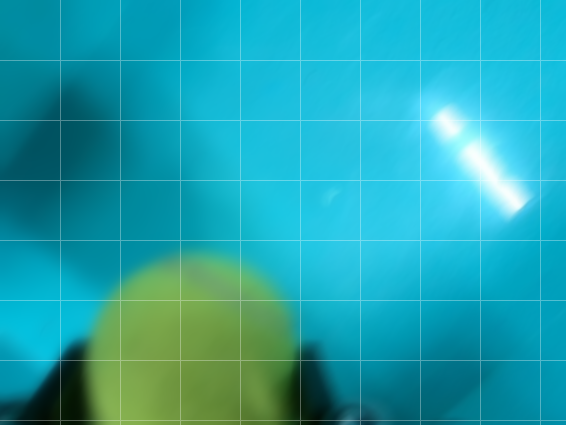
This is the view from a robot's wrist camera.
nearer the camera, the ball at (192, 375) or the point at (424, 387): The ball at (192, 375)
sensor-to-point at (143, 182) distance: 21.3 centimeters
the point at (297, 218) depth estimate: 21.9 centimeters
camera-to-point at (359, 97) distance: 20.5 centimeters
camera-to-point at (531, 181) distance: 21.6 centimeters
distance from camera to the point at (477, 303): 23.0 centimeters
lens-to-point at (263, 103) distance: 20.5 centimeters
